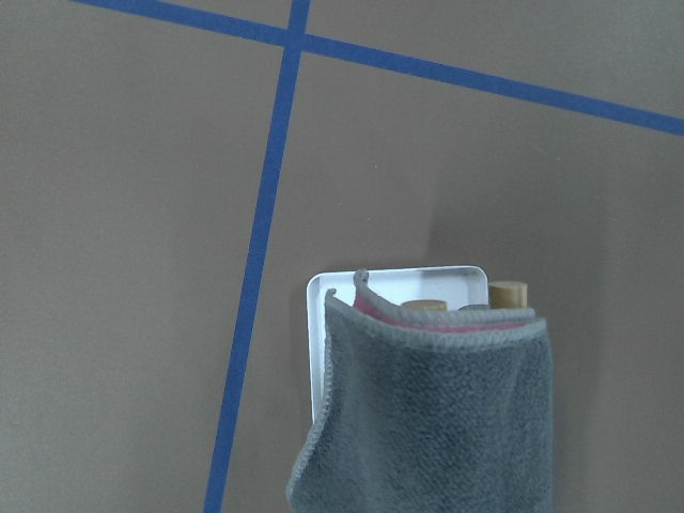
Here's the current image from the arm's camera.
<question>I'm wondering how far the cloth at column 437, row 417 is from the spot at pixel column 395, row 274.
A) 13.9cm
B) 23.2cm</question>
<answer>A) 13.9cm</answer>
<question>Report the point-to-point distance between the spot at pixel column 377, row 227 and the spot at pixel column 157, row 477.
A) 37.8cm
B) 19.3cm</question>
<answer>B) 19.3cm</answer>
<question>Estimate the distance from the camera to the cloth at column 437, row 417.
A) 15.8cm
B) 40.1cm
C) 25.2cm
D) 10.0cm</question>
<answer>A) 15.8cm</answer>
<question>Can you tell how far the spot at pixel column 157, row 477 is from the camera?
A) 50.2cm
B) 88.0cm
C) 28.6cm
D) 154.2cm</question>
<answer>C) 28.6cm</answer>
